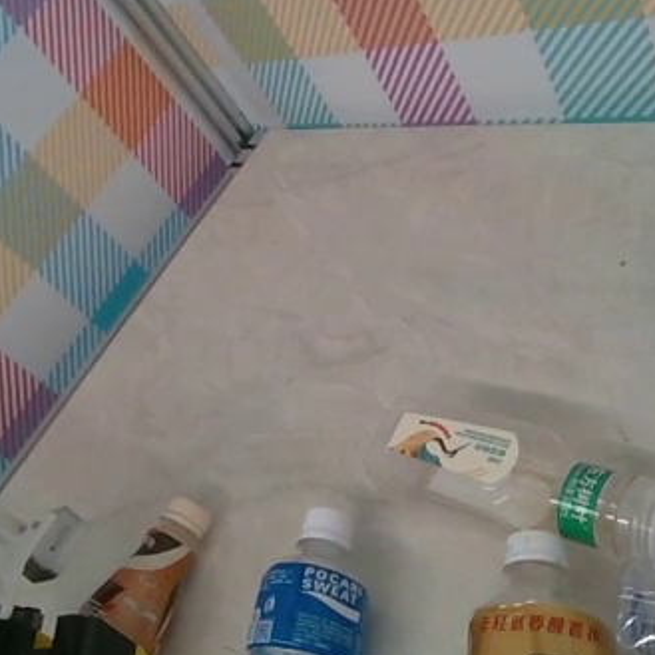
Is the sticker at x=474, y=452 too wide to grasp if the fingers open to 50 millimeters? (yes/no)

No.

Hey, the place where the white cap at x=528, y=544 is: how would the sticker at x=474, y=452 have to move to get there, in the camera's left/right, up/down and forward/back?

Right by 19 millimeters, then down by 40 millimeters, then back by 33 millimeters.

